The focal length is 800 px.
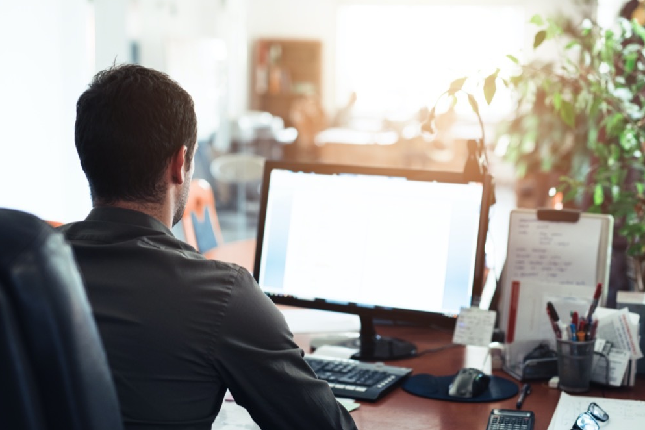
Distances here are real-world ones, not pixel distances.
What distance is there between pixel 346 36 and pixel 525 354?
10484mm

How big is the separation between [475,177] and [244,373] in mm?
828

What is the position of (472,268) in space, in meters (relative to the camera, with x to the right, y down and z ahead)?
(0.32, 0.11, 1.72)

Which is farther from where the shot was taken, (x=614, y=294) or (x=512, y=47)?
(x=512, y=47)

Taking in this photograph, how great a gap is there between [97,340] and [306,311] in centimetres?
156

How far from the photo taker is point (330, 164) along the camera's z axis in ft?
6.00

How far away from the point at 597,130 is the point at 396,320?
1.18m

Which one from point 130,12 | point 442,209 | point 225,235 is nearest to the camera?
point 442,209

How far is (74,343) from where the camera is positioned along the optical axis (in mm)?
638

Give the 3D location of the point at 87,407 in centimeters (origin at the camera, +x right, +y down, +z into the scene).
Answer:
(-19, 15, 65)

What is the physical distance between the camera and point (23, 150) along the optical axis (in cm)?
363

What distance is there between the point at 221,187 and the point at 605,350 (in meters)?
5.44

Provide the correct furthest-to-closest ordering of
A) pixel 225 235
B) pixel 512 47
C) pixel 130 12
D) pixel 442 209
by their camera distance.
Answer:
1. pixel 512 47
2. pixel 225 235
3. pixel 130 12
4. pixel 442 209

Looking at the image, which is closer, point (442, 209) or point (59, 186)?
point (442, 209)

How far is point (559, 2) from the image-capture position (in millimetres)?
10786

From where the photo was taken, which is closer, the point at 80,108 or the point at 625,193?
the point at 80,108

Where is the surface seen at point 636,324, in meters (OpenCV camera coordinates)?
(0.64, 0.22, 1.64)

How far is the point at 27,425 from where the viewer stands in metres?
0.62

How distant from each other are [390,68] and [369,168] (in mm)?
10289

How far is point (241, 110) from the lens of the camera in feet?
36.6

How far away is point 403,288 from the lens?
176 centimetres

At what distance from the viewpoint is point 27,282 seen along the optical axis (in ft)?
2.00

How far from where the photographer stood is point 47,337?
2.03 ft
